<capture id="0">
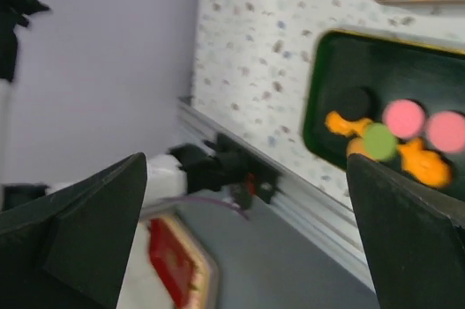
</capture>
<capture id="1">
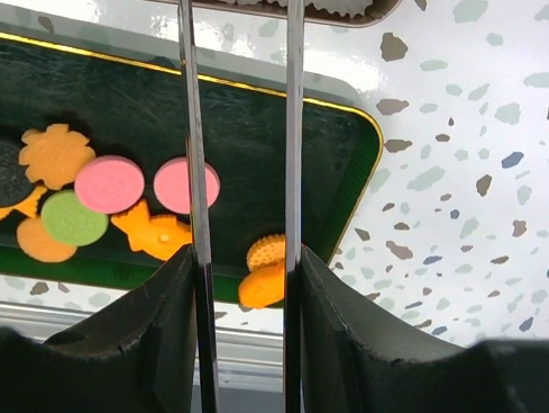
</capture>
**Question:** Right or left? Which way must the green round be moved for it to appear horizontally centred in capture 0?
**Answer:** left

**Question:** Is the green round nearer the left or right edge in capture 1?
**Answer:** left

